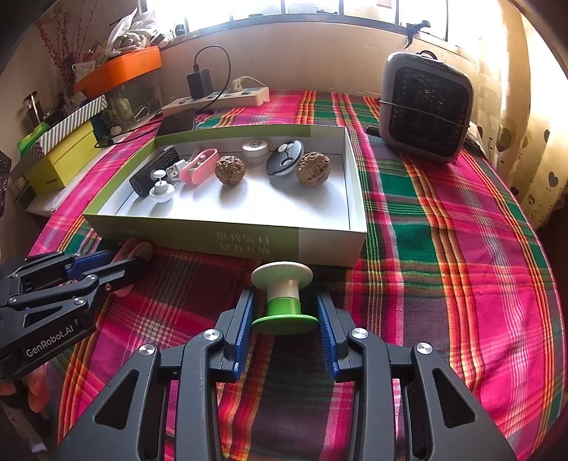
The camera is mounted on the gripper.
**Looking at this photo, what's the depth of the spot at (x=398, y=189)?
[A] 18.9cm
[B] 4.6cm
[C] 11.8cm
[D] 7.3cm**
A

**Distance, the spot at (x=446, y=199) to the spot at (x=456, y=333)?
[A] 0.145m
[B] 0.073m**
A

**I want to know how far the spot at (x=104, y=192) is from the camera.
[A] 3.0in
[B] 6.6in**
B

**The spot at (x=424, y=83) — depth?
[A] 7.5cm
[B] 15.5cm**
B

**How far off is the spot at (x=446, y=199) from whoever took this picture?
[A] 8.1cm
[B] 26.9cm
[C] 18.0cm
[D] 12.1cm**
C

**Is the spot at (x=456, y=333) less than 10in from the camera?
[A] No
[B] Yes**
B

